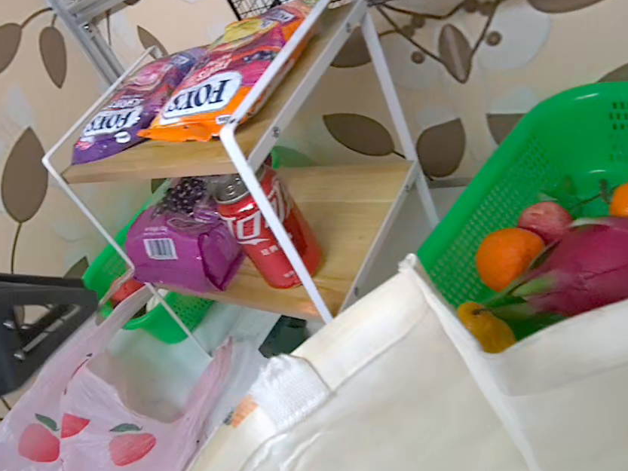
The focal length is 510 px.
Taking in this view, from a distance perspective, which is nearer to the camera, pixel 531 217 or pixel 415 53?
pixel 531 217

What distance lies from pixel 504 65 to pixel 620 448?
18.35 inches

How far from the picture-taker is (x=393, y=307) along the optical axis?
289 millimetres

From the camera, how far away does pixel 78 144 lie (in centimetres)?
50.8

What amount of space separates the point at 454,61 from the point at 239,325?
0.436 metres

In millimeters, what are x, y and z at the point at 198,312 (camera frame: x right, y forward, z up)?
(-184, 779, -113)

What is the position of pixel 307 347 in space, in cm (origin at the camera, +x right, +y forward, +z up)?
(-0.6, 29.3, -6.0)

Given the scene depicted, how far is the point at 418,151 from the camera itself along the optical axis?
79.4 cm

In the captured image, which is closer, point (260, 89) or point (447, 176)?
point (260, 89)

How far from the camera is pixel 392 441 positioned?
1.122 ft

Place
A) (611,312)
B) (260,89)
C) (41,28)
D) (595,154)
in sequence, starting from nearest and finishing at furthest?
(611,312) < (260,89) < (595,154) < (41,28)

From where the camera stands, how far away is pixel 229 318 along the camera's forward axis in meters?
0.763

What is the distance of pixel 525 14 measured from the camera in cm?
60.7

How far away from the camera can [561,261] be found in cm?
51.4

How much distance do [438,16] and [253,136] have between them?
14.85 inches

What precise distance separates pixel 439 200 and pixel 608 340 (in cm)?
53.4

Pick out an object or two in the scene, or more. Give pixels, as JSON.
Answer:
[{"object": "cream bag", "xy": [495, 463]}]

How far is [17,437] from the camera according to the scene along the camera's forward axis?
60.2 cm
